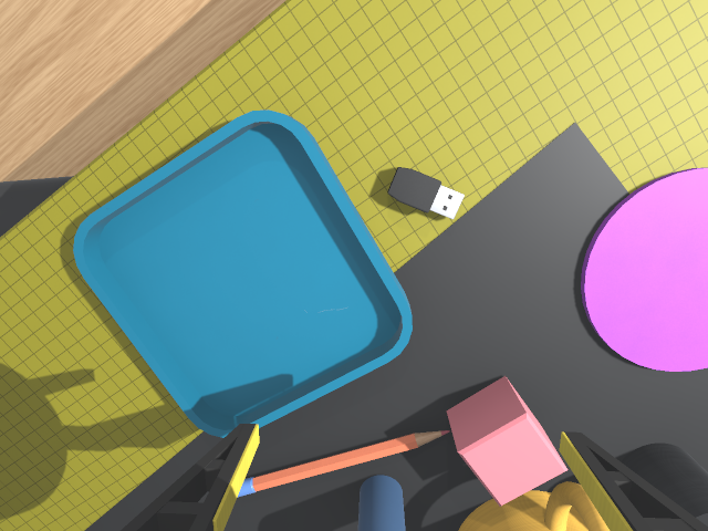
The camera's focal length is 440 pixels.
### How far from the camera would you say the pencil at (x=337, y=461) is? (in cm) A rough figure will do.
23 centimetres

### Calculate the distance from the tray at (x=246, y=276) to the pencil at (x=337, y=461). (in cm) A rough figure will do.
11 centimetres

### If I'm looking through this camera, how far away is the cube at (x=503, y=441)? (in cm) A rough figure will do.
19 centimetres

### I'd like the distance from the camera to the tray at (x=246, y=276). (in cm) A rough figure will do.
21 centimetres

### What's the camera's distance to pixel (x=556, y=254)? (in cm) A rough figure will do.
21 centimetres

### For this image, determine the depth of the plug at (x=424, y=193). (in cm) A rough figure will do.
19 centimetres

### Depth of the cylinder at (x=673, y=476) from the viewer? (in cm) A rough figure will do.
21 centimetres

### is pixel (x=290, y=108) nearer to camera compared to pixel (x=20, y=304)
yes

